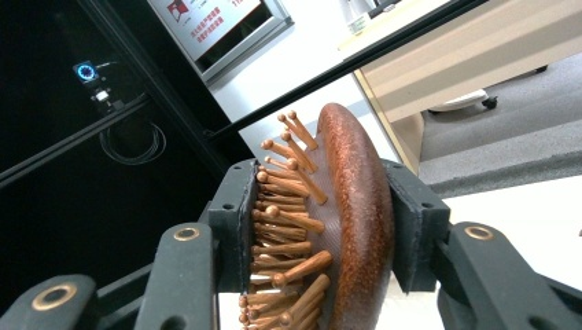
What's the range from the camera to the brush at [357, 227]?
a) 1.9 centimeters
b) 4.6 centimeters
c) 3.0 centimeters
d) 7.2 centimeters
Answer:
d)
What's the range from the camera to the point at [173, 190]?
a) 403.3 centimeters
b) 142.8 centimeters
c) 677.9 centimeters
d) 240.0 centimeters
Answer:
b)
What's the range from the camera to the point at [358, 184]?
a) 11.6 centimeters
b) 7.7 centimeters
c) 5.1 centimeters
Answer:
b)
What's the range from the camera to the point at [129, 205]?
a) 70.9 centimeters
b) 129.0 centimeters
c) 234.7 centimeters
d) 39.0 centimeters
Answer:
b)
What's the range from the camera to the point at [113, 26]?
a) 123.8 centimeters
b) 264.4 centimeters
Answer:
a)
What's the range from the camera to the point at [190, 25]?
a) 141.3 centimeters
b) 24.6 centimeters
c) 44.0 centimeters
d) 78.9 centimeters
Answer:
a)
